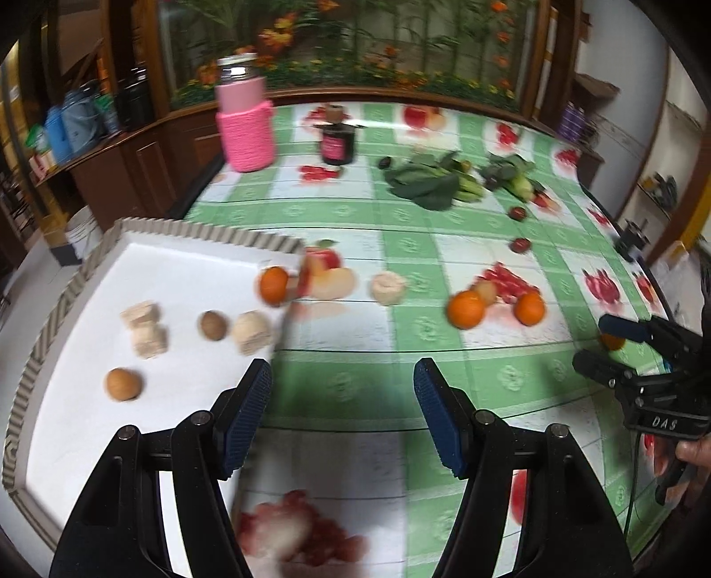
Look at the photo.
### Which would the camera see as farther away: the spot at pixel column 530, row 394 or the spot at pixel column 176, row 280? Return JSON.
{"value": "spot at pixel column 176, row 280"}

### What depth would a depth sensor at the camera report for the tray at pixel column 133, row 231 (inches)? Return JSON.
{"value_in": 9.1}

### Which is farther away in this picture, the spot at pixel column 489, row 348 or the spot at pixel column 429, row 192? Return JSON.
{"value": "spot at pixel column 429, row 192"}

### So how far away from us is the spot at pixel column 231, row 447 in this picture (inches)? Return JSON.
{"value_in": 2.6}

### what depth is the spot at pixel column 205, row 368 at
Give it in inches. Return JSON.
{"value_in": 6.9}

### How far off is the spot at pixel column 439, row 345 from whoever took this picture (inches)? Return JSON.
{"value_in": 8.0}

